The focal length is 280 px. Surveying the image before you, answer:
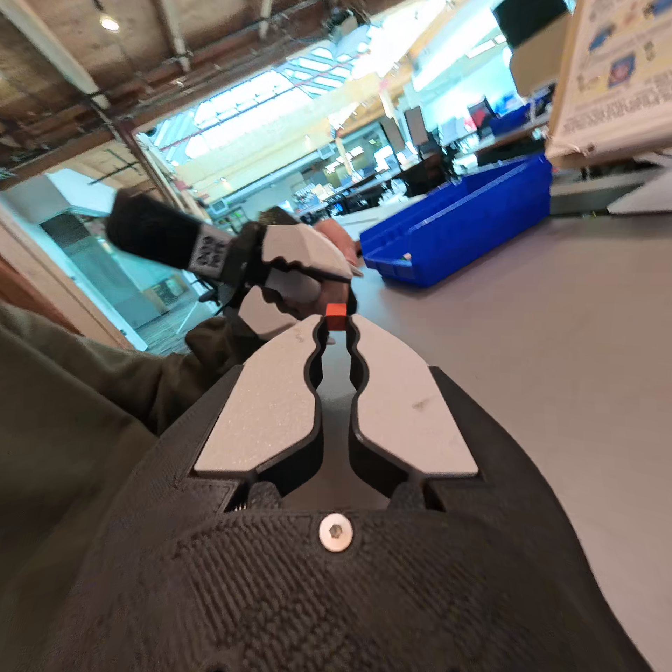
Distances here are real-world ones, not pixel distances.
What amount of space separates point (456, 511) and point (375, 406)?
3.1cm

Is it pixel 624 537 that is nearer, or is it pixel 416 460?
pixel 416 460

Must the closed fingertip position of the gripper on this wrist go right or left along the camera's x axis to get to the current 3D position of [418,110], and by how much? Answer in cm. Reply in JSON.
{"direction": "right", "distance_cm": 80.6}

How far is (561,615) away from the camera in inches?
1.63

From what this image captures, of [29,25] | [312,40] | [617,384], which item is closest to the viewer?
[617,384]

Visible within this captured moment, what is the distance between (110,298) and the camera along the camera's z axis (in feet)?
15.54

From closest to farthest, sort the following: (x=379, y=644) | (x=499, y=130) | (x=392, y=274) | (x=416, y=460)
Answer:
(x=379, y=644) → (x=416, y=460) → (x=392, y=274) → (x=499, y=130)

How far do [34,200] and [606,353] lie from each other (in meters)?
6.27

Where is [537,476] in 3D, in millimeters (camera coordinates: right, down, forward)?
(45, 31, 63)

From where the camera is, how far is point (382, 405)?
0.264 ft

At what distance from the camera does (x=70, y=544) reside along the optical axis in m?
0.21

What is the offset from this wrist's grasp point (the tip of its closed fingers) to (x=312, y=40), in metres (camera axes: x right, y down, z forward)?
(-0.374, -4.675, 4.317)

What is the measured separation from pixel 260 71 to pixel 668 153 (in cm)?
585.5

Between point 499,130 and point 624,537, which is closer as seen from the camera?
point 624,537

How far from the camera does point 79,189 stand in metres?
4.63

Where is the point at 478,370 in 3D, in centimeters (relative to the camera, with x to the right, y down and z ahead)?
(13.9, 3.3, 27.5)

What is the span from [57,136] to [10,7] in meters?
2.02

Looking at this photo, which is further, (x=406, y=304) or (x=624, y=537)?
(x=406, y=304)

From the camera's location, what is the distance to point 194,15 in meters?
3.57

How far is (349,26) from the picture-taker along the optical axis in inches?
160.98

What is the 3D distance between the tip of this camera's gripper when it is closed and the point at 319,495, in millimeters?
169

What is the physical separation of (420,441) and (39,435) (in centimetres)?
33.7

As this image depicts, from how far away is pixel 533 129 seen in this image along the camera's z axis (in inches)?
61.02

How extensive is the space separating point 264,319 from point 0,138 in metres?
5.61

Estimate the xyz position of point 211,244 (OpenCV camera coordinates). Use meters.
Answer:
(-0.101, -0.075, 0.230)

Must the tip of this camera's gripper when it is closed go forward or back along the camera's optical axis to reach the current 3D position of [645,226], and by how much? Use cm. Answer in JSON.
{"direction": "forward", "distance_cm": 20.4}

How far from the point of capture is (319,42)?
449.3 centimetres
